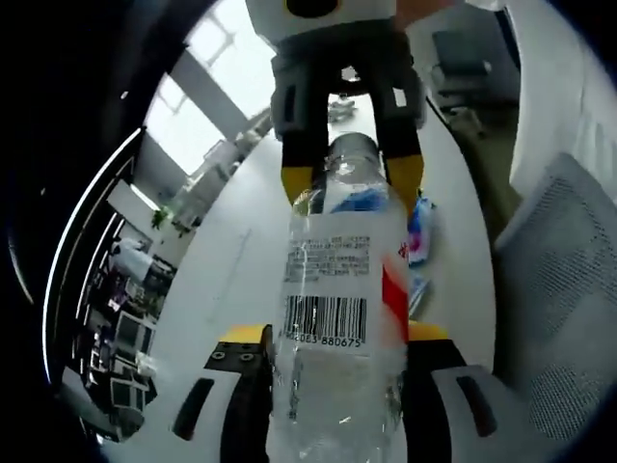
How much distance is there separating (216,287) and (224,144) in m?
2.224

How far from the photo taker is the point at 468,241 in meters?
0.237

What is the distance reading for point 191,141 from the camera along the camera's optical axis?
2.764 meters

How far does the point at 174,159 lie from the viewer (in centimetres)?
314.6

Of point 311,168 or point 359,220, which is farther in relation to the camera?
point 311,168

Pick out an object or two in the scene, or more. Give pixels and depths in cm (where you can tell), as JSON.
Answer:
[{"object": "white table", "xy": [241, 270], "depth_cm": 48.8}, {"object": "grey mesh chair", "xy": [559, 289]}, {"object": "blue printed packet", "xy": [419, 241], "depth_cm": 25.1}]

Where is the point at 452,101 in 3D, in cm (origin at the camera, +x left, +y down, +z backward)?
(-105.1, -116.1, -121.3)

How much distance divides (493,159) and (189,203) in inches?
126.64

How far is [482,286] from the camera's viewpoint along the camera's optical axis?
195 mm

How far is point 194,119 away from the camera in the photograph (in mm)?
2372

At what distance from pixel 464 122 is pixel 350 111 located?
51.47 inches

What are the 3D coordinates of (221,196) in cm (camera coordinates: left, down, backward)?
(62.0, -24.2, -104.4)

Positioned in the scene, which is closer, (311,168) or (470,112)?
(311,168)

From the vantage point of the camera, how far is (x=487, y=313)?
175 mm

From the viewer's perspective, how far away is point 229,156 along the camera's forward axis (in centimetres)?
201.6

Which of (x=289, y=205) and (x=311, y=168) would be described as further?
(x=289, y=205)

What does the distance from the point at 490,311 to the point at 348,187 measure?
22.7 cm

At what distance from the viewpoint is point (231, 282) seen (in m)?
0.483
